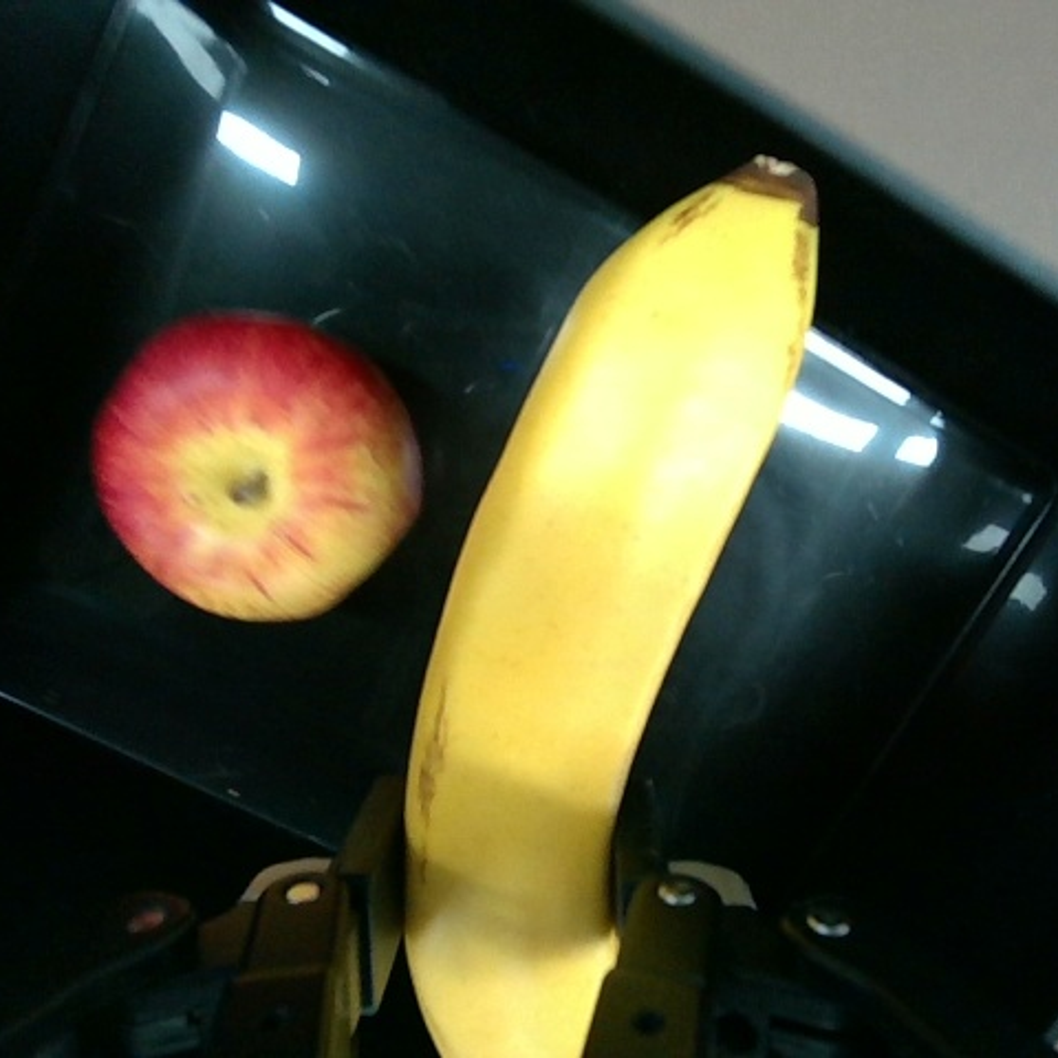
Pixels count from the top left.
Measured in 3D, the distance from the banana near column 649, row 419 to the apple near column 256, row 452 is 101 mm.
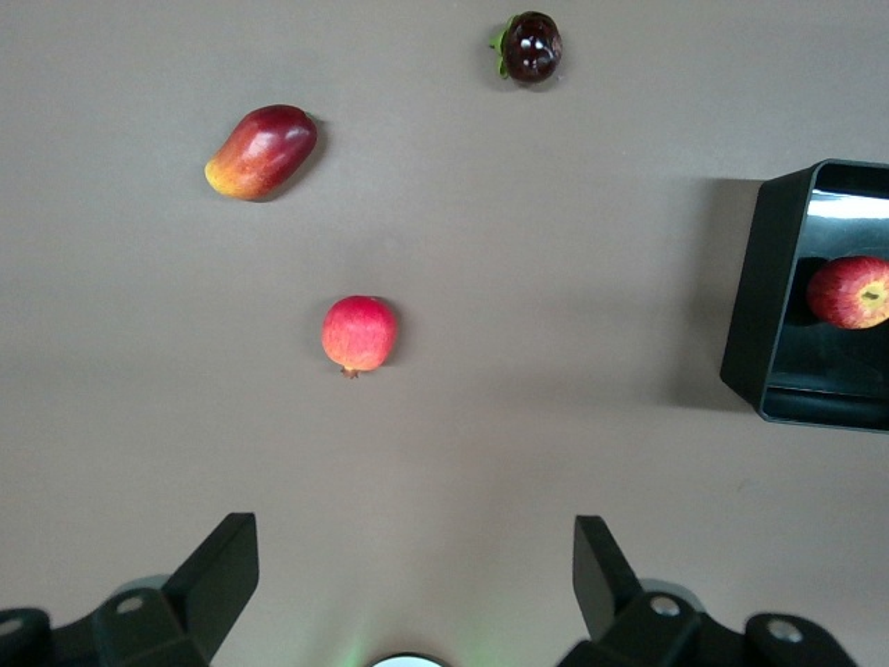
Measured in 3D, the distance from the apple near column 848, row 292 to the box near column 803, row 371 is 120 mm.
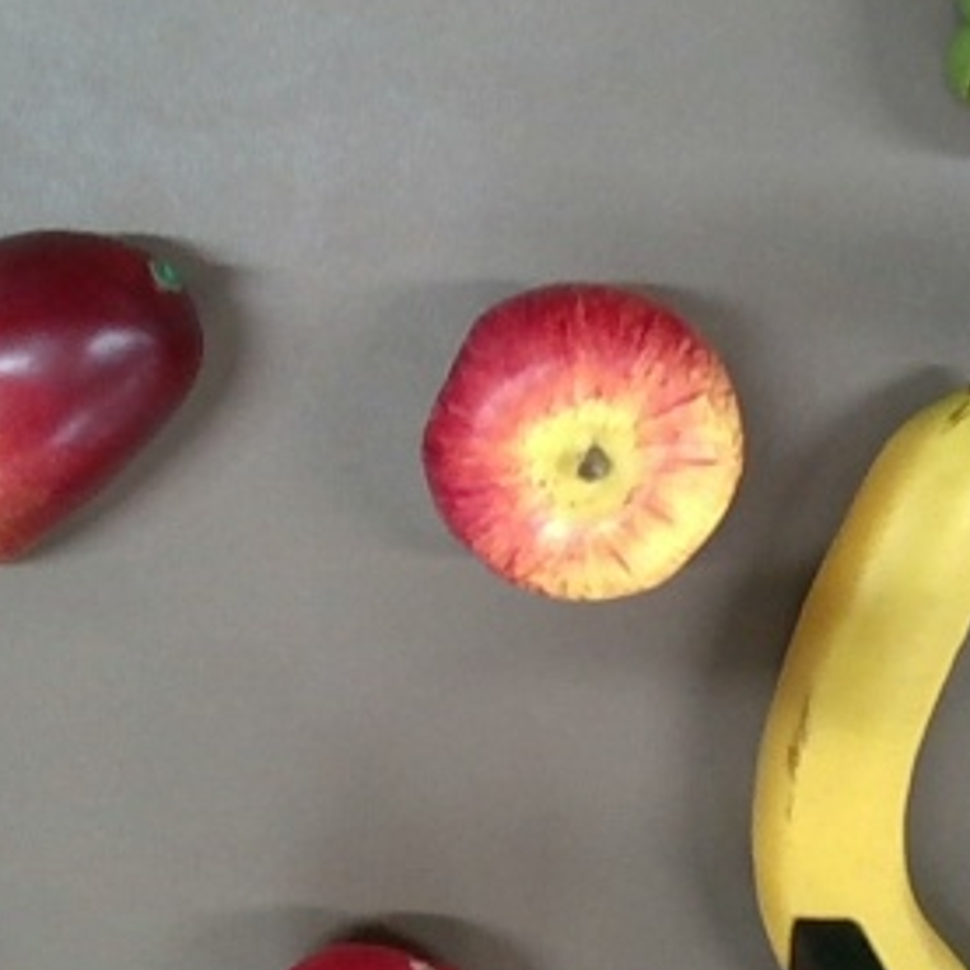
Measured in 3D, the distance from the apple near column 583, row 435 to the banana near column 919, row 551 is 89 mm.
